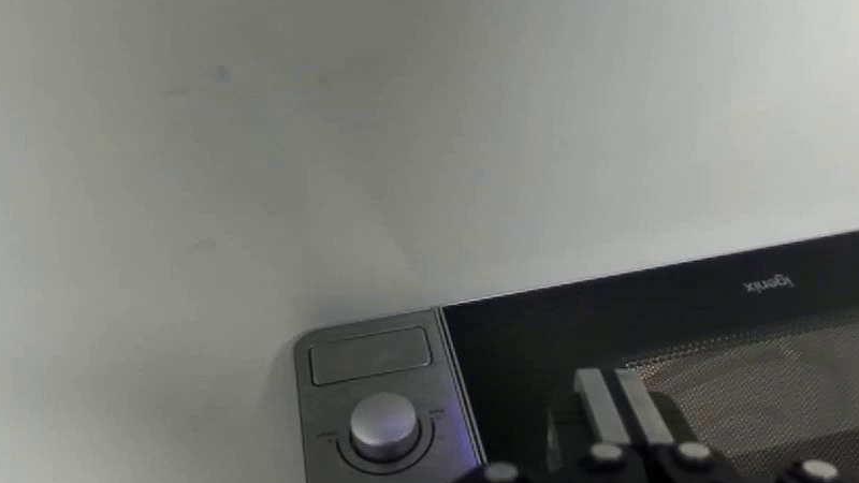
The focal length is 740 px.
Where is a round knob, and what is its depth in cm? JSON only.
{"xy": [384, 432], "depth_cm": 32.2}
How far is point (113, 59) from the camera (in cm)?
27.2
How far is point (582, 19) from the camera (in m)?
0.30
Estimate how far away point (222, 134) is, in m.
0.30
